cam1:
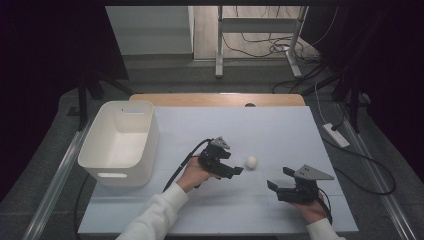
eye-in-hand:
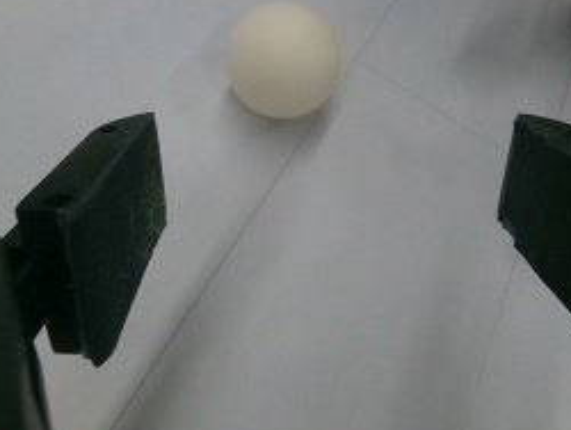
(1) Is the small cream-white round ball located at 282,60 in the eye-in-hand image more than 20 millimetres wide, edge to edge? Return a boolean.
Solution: true
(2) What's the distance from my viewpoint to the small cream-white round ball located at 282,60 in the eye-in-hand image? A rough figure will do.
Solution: roughly 161 millimetres
